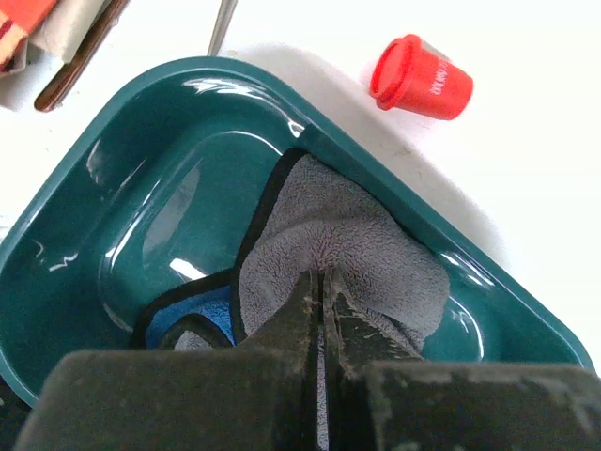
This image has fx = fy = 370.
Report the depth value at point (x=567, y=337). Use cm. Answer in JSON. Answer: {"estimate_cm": 15.1}
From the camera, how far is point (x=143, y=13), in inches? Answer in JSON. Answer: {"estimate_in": 7.7}
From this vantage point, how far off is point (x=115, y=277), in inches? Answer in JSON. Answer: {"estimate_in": 8.1}
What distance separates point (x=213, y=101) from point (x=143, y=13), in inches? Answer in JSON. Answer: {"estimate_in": 3.0}
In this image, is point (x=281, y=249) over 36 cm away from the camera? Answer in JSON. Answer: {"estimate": false}
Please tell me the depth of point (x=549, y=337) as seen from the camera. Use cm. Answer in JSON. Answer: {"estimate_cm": 15.9}
